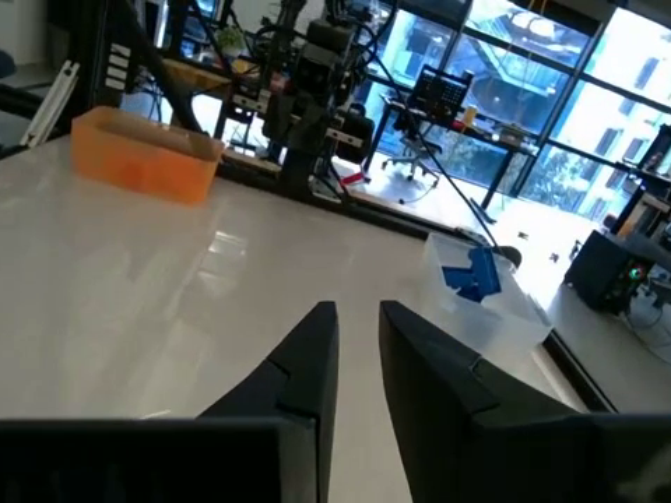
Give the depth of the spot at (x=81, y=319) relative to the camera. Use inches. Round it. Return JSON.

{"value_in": 14}

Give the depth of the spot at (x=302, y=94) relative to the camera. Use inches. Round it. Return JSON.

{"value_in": 23}

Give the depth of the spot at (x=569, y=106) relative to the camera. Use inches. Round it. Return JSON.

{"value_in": 172}

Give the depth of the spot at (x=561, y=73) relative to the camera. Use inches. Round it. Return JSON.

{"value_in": 167}

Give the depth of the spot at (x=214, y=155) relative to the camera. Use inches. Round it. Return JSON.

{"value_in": 27}

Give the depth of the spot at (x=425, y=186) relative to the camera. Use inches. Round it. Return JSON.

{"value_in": 167}

